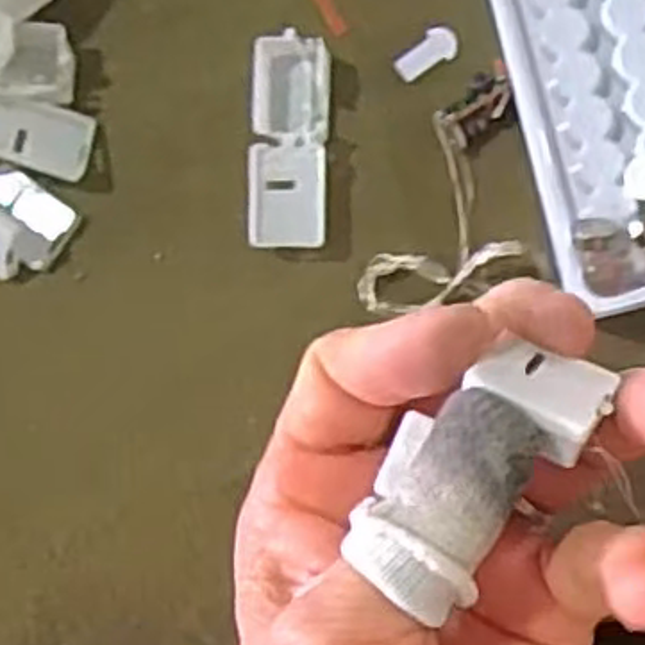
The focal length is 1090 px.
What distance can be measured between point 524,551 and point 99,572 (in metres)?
0.130

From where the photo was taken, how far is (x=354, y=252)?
0.301m

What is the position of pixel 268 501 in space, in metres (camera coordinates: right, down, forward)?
(-0.011, 0.038, 0.233)

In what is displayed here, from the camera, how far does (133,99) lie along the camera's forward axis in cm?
32.2

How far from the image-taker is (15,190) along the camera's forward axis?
1.049 feet

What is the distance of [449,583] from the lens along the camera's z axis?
0.199 m

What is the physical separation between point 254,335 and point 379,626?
0.120 meters

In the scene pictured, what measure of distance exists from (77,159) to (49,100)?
19 millimetres

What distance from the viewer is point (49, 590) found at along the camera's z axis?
0.304 metres

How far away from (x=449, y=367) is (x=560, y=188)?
84mm

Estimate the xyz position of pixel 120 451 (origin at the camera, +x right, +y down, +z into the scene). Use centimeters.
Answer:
(-5.6, 3.6, 31.1)

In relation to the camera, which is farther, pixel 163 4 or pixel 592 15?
pixel 163 4

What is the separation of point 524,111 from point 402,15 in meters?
0.050

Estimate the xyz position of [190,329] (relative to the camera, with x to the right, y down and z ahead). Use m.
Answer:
(-0.036, 0.002, 0.308)

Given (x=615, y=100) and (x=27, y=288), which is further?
(x=27, y=288)

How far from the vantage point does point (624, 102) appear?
0.895 feet

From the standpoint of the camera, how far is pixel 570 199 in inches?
10.84

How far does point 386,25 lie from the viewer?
30.9 cm

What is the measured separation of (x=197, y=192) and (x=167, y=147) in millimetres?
16

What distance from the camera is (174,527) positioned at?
0.987ft
